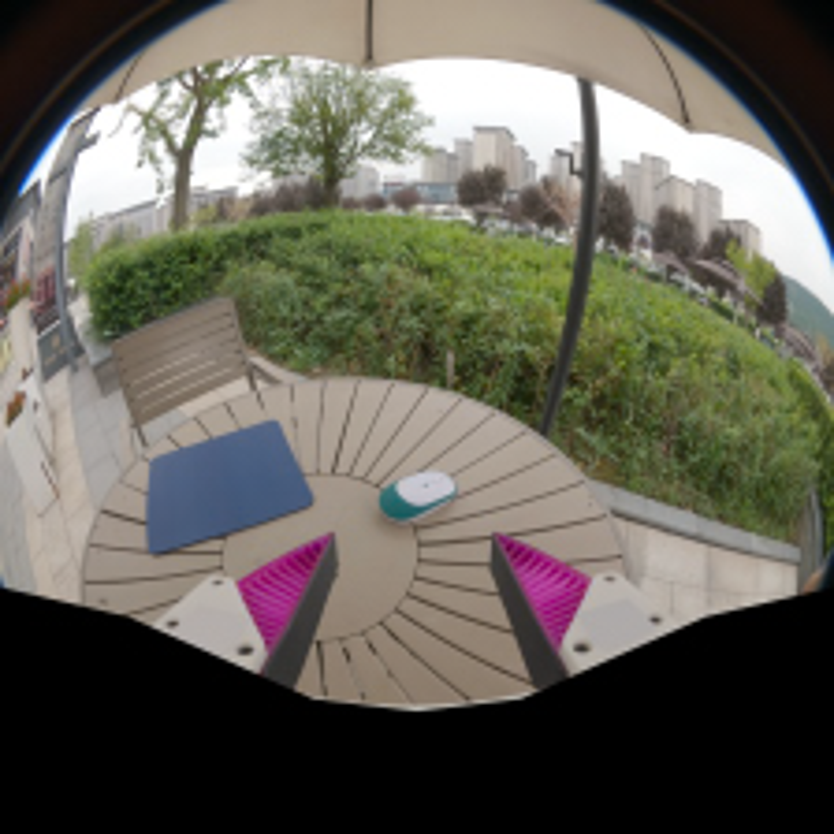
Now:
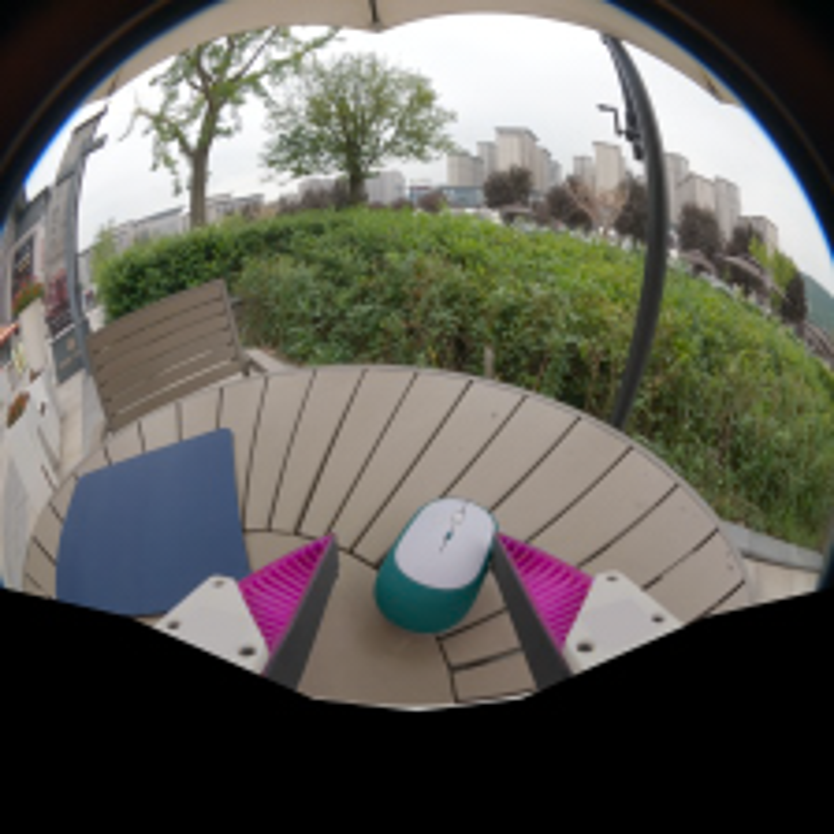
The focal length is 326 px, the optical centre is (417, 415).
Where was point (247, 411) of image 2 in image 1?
[283, 411]
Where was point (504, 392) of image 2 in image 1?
[447, 399]
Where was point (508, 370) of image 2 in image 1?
[466, 371]
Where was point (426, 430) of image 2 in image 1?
[398, 422]
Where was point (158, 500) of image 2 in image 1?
[237, 468]
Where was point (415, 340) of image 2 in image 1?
[385, 344]
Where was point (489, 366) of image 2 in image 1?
[450, 368]
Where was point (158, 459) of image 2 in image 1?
[221, 446]
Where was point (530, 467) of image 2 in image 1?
[458, 443]
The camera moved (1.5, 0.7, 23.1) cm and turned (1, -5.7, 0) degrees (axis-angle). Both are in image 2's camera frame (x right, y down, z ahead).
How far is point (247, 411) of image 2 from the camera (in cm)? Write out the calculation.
Match in image 1: (283, 411)
Lens distortion: too large to triangulate
Estimated depth ≈ 34.9 cm
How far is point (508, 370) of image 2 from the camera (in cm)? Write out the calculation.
Match in image 1: (466, 371)
Lens distortion: small
With the camera's turn undone = (466, 371) rotated by (-1, 5.7, 0) degrees = (500, 376)
Parallax in x = 500 − 508 = -8 px, too small to triangulate
Estimated depth ≈ 147.6 cm
